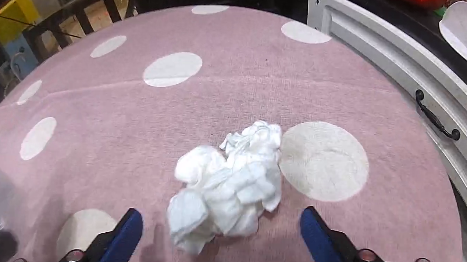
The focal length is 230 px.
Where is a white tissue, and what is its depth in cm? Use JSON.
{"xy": [226, 195], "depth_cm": 11.2}
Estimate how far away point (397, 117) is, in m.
0.162
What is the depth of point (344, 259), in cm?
6.8
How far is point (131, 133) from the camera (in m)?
0.191
